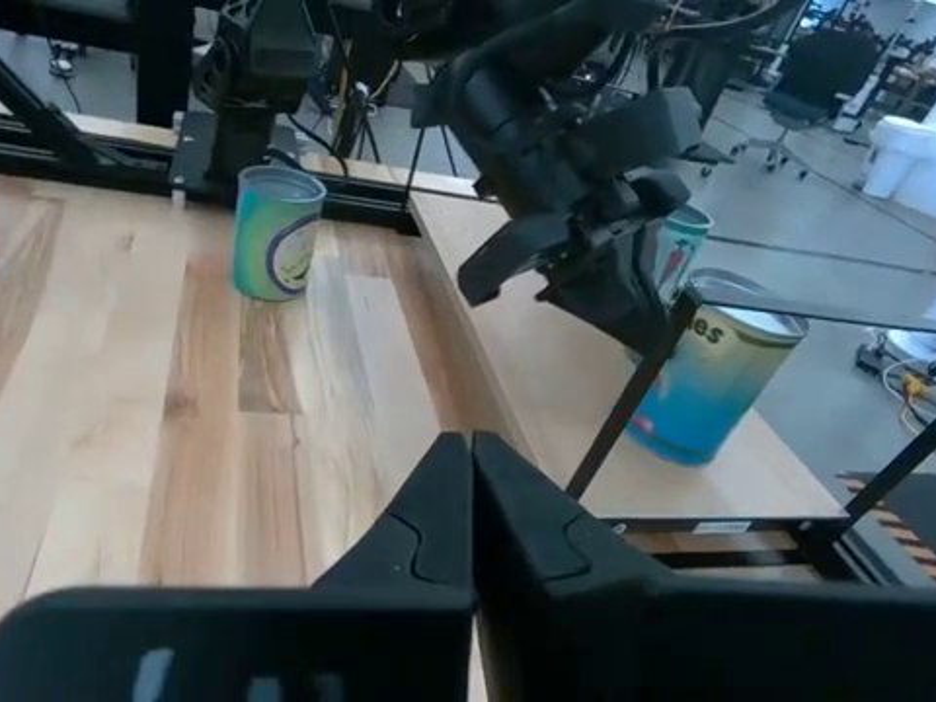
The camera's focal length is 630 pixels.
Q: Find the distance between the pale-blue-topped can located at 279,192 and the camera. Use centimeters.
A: 46.9 centimeters
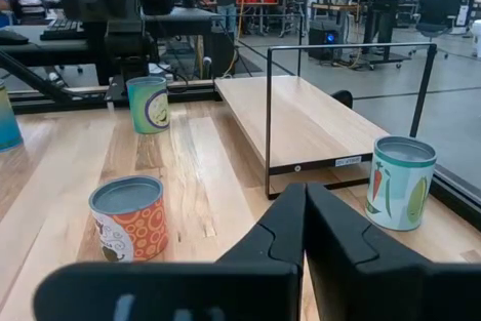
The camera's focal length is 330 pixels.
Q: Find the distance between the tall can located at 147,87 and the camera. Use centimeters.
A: 54.5 centimeters
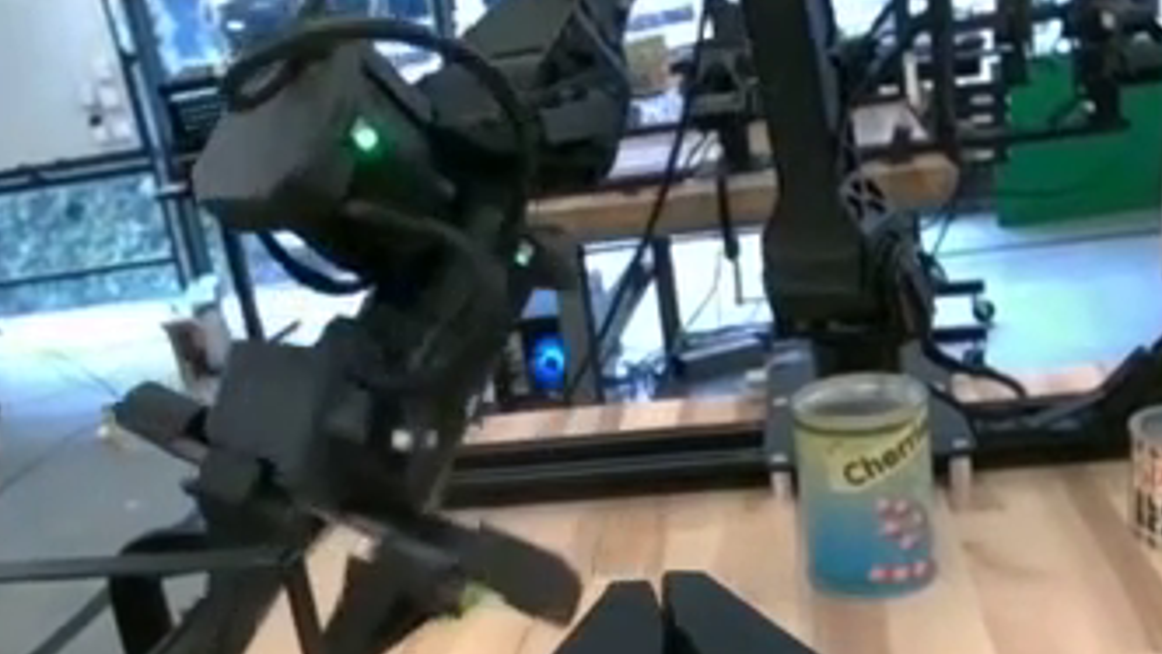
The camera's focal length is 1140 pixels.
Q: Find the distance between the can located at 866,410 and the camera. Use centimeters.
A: 56.2 centimeters
